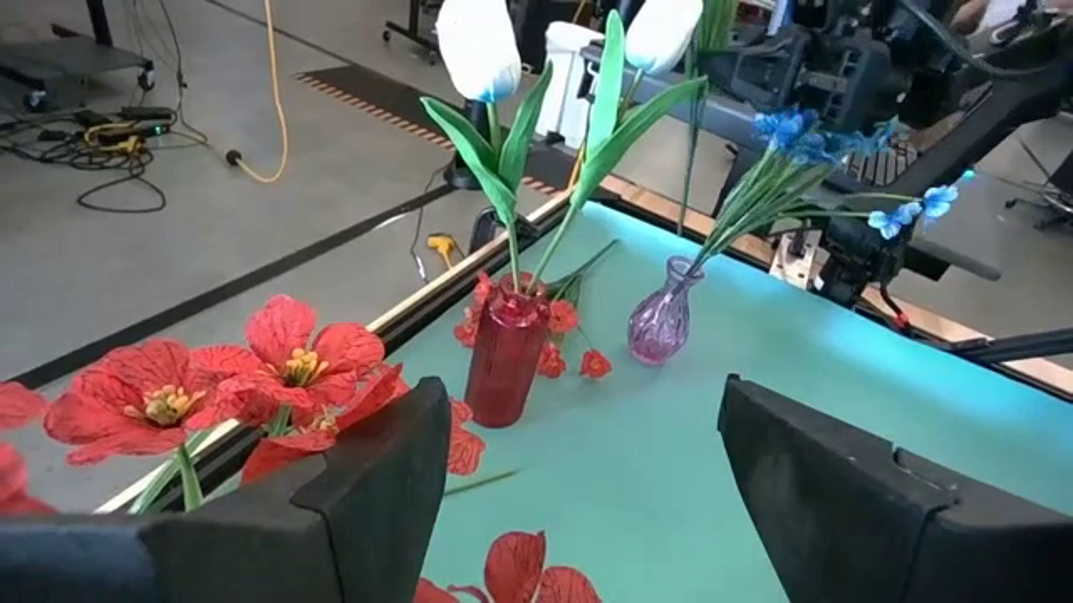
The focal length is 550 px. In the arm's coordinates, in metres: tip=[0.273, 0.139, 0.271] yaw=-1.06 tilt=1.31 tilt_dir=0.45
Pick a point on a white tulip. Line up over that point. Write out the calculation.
White tulip: pixel (475, 30)
Going straight down, the gripper lands: below the picture
Gap right in the picture ≈ -0.045 m
Gap up in the picture ≈ 0.166 m
Picture right, in the arm's axes = (cos(yaw), sin(yaw)) = (cos(-1.06), sin(-1.06)) = (0.489, -0.872)
Picture up, in the arm's axes = (-sin(yaw), cos(yaw)) = (0.872, 0.489)
Move = gap right * picture right + gap up * picture up = -0.045 * (0.489, -0.872) + 0.166 * (0.872, 0.489) = (0.123, 0.120) m
New position = tip + move = (0.273, 0.139) + (0.123, 0.120) = (0.396, 0.259) m
Length of the move = sqrt(0.123^2 + 0.120^2) = 0.172 m
Lined up already (within 0.02 m)? 0.172 >= 0.02, so no
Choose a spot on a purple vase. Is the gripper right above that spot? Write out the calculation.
Purple vase: pixel (658, 334)
Going straight down, the gripper lands: below the picture
Gap right in the picture ≈ 0.154 m
Gap up in the picture ≈ 0.342 m
Picture right, in the arm's axes = (cos(yaw), sin(yaw)) = (cos(-1.06), sin(-1.06)) = (0.489, -0.872)
Picture up, in the arm's axes = (-sin(yaw), cos(yaw)) = (0.872, 0.489)
Move = gap right * picture right + gap up * picture up = 0.154 * (0.489, -0.872) + 0.342 * (0.872, 0.489) = (0.374, 0.033) m
New position = tip + move = (0.273, 0.139) + (0.374, 0.033) = (0.647, 0.172) m
Length of the move = sqrt(0.374^2 + 0.033^2) = 0.375 m
Lined up (within 0.02 m)? 0.375 >= 0.02, so no
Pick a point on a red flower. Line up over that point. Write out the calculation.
Red flower: pixel (594, 360)
Going straight down, the gripper lands: below the picture
Gap right in the picture ≈ 0.091 m
Gap up in the picture ≈ 0.308 m
Picture right, in the arm's axes = (cos(yaw), sin(yaw)) = (cos(-1.06), sin(-1.06)) = (0.489, -0.872)
Picture up, in the arm's axes = (-sin(yaw), cos(yaw)) = (0.872, 0.489)
Move = gap right * picture right + gap up * picture up = 0.091 * (0.489, -0.872) + 0.308 * (0.872, 0.489) = (0.313, 0.071) m
New position = tip + move = (0.273, 0.139) + (0.313, 0.071) = (0.586, 0.210) m
Length of the move = sqrt(0.313^2 + 0.071^2) = 0.321 m
Lined up already (within 0.02 m)? 0.321 >= 0.02, so no
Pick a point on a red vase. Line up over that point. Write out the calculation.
Red vase: pixel (512, 324)
Going straight down, the gripper lands: below the picture
Gap right in the picture ≈ 0.002 m
Gap up in the picture ≈ 0.234 m
Picture right, in the arm's axes = (cos(yaw), sin(yaw)) = (cos(-1.06), sin(-1.06)) = (0.489, -0.872)
Picture up, in the arm's axes = (-sin(yaw), cos(yaw)) = (0.872, 0.489)
Move = gap right * picture right + gap up * picture up = 0.002 * (0.489, -0.872) + 0.234 * (0.872, 0.489) = (0.205, 0.113) m
New position = tip + move = (0.273, 0.139) + (0.205, 0.113) = (0.478, 0.252) m
Length of the move = sqrt(0.205^2 + 0.113^2) = 0.234 m
Lined up already (within 0.02 m)? 0.234 >= 0.02, so no
